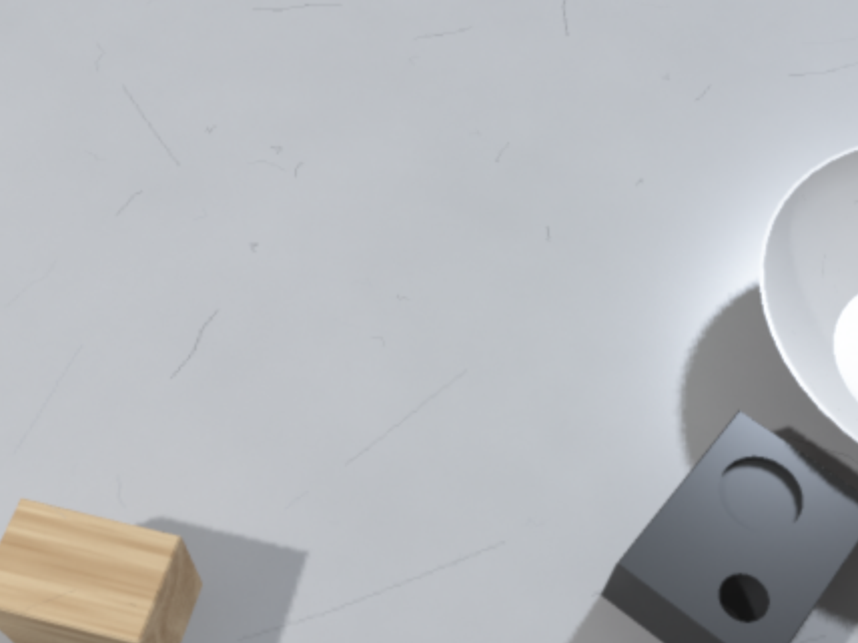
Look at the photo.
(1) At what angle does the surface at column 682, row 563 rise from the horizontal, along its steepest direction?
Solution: 0°
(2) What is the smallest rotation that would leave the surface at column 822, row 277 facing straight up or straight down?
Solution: 39°
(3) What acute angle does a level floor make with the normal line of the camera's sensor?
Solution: 56°
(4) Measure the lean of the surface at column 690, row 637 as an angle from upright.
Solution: 0°
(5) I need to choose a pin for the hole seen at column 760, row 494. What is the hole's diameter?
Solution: 2.5 cm
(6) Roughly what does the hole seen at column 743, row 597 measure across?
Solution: 1.4 cm
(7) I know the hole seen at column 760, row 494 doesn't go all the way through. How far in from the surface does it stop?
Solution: 0.3 cm
